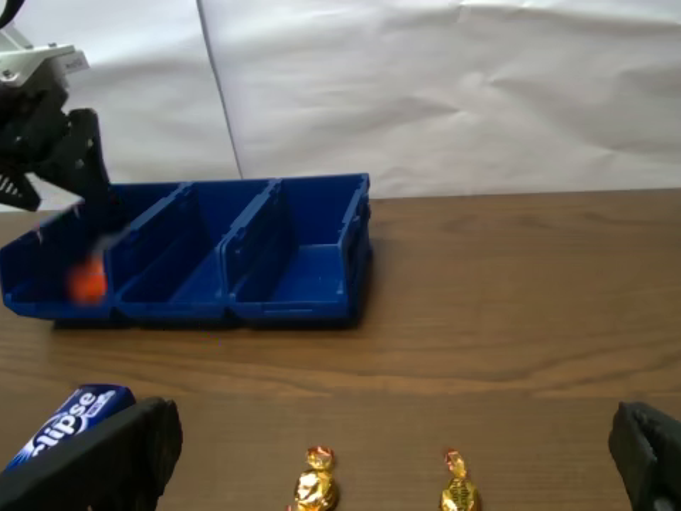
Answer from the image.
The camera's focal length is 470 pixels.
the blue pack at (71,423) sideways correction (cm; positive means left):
21
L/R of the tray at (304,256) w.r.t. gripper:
left
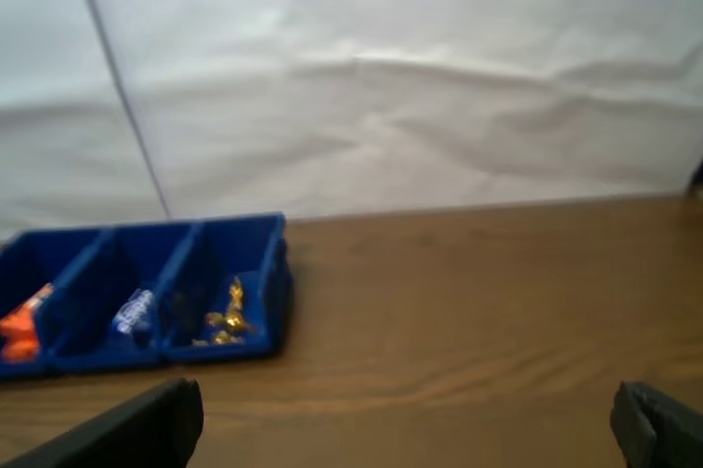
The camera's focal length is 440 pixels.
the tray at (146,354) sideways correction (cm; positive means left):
24
